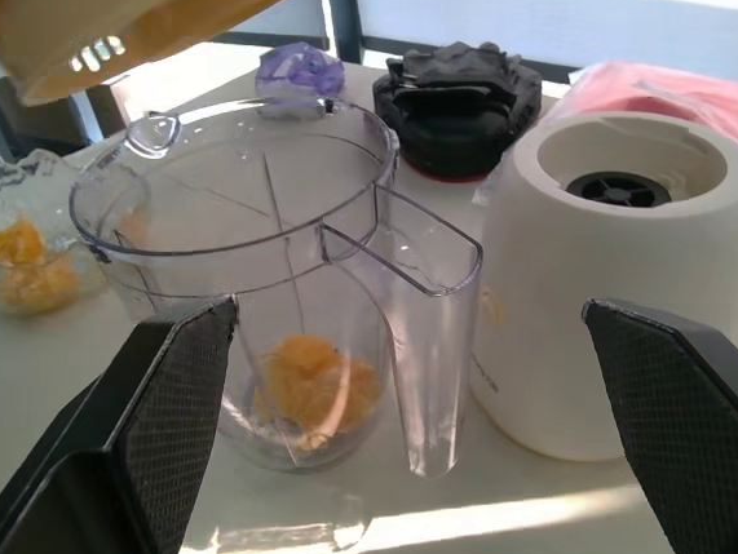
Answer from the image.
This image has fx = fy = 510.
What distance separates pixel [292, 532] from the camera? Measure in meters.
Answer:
Approximately 0.263 meters.
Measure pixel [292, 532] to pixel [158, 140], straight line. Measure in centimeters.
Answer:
Approximately 20.9 centimeters.
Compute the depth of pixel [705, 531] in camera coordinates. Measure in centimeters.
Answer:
Approximately 6.7 centimeters.
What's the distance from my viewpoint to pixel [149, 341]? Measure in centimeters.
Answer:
Approximately 7.1 centimeters.
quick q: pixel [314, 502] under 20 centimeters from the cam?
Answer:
No.
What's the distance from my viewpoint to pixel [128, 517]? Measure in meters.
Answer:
Approximately 0.060 meters.
